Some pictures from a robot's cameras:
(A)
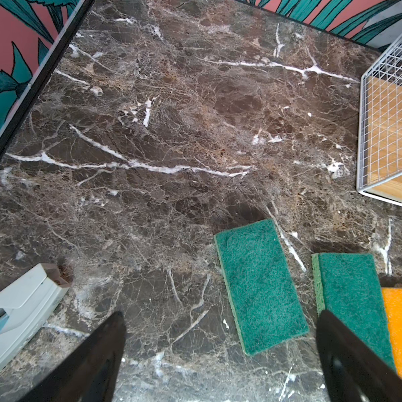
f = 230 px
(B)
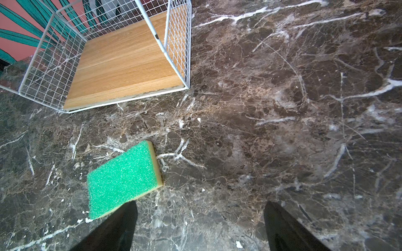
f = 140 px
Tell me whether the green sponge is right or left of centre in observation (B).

left

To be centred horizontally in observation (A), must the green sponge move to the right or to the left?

left

